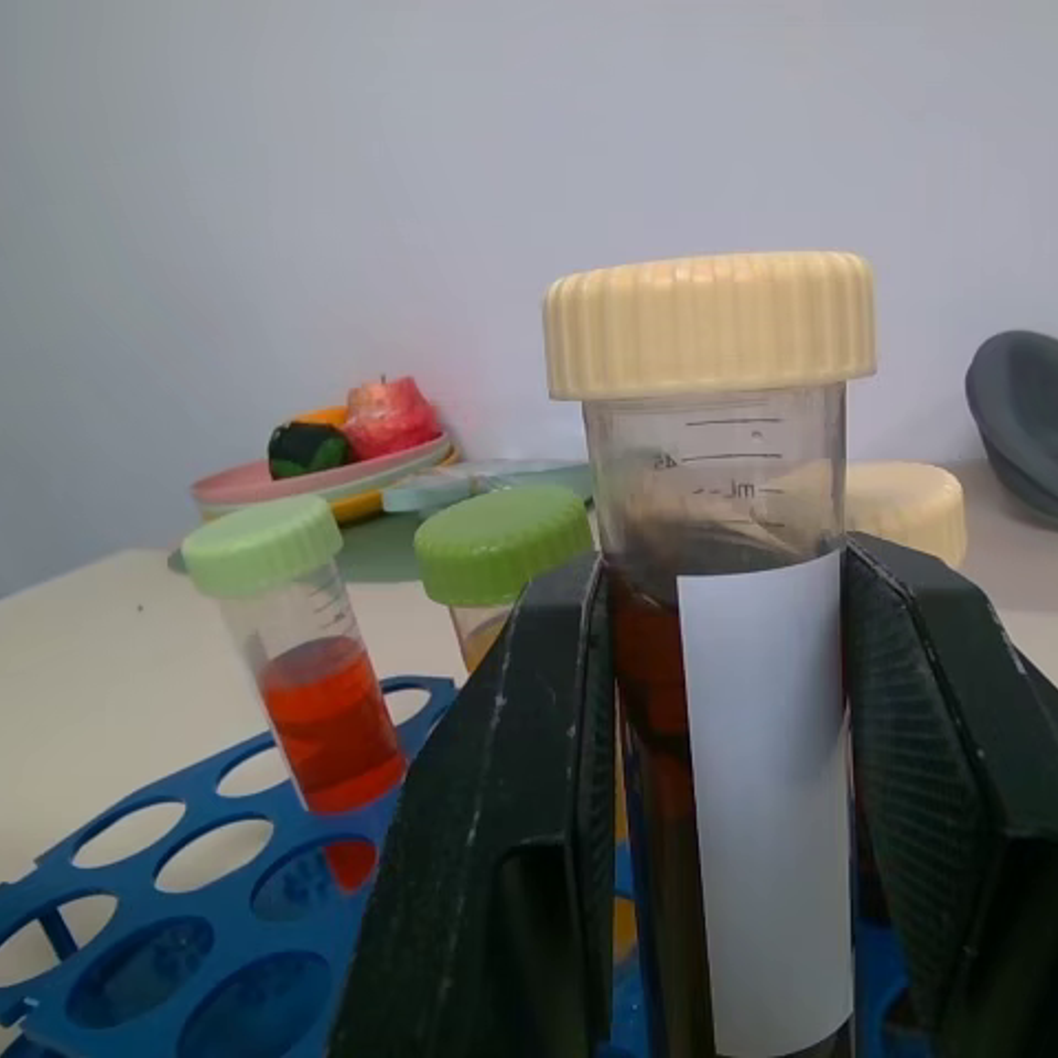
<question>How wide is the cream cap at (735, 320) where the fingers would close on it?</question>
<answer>A gripper closing on the cream cap at (735, 320) needs an opening of about 1.2cm.</answer>
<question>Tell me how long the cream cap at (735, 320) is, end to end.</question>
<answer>The estimated length of the cream cap at (735, 320) is 3.2cm.</answer>
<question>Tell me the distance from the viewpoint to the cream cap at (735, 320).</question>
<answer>The cream cap at (735, 320) lies at roughly 7.7cm from the camera.</answer>
